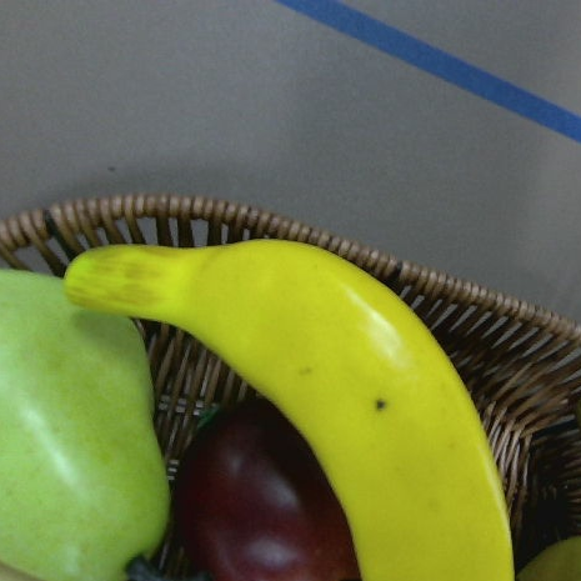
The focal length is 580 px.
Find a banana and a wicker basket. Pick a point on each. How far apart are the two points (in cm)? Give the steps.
Banana: pixel (309, 327), depth ≈ 12.5 cm
Wicker basket: pixel (525, 361), depth ≈ 21.2 cm
Difference across the image ≈ 7.1 cm
Depth difference = 21.2 - 12.5 = 8.7 cm
Total distance = sqrt(difference across the image^2 + depth difference^2) = sqrt(7.1^2 + 8.7^2) = 11.2 cm
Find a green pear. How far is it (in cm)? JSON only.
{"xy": [73, 487], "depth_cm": 13.0}
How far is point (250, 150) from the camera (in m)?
0.215
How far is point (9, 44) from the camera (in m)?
0.196
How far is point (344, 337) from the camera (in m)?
0.124
